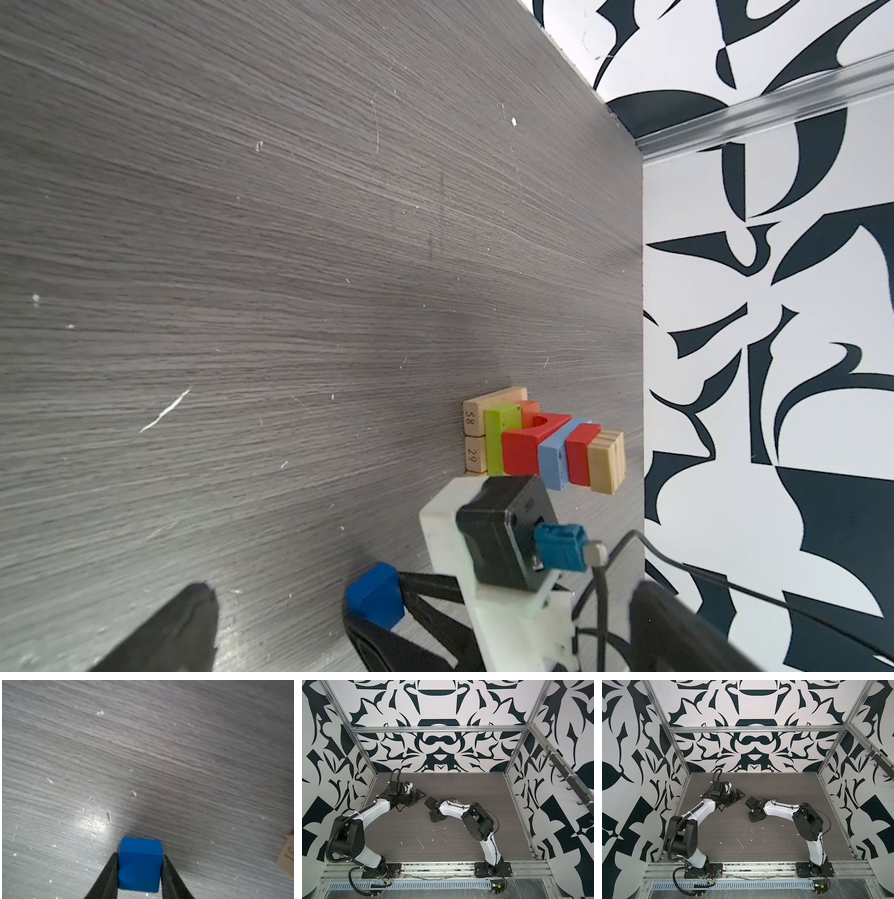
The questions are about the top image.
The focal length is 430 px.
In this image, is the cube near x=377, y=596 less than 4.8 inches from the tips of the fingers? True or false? false
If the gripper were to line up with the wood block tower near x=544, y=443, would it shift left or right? From what I can see, right.
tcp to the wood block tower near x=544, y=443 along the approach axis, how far Estimated 17.0 centimetres.
